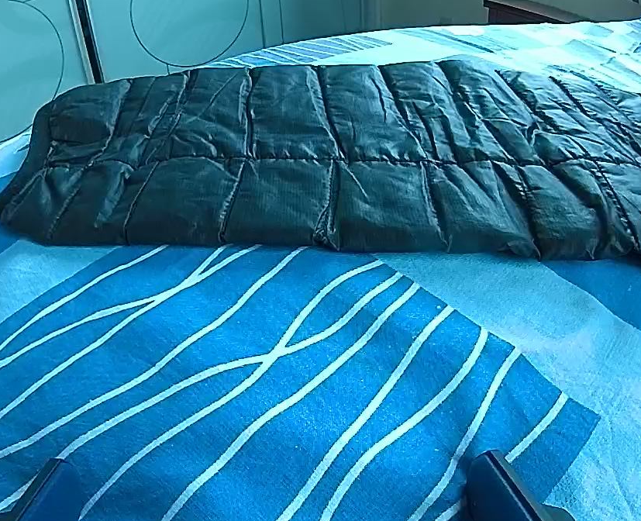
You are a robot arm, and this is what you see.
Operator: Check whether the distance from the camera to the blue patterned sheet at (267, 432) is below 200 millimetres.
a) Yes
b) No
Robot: a
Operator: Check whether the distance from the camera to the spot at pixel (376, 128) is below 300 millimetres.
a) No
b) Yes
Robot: b
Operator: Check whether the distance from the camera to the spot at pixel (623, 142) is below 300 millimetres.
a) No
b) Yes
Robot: b
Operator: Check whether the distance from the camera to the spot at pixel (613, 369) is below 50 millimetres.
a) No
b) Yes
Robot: a
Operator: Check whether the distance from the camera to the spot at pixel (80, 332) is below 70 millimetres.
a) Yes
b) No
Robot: b
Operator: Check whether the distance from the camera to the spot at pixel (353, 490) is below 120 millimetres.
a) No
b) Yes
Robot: b
